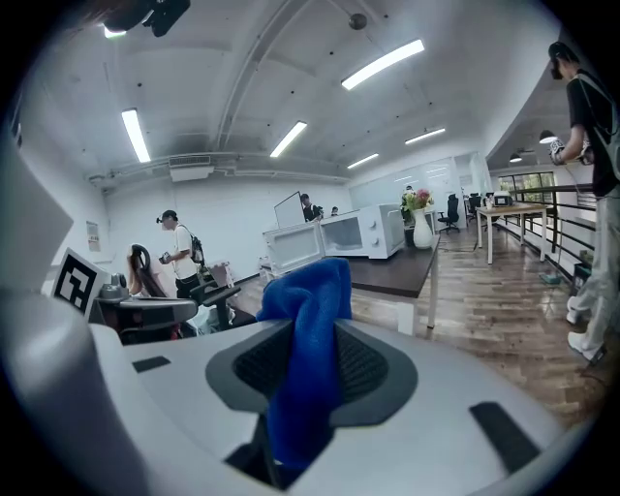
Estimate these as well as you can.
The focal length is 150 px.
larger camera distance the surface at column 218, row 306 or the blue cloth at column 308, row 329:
The surface at column 218, row 306.
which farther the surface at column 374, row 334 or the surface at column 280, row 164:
The surface at column 280, row 164.
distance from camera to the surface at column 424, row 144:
11.4 ft.
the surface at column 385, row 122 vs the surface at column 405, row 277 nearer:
The surface at column 405, row 277.
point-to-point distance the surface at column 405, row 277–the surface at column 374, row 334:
1.6 ft.
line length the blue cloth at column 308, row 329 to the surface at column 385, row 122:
17.5 ft.
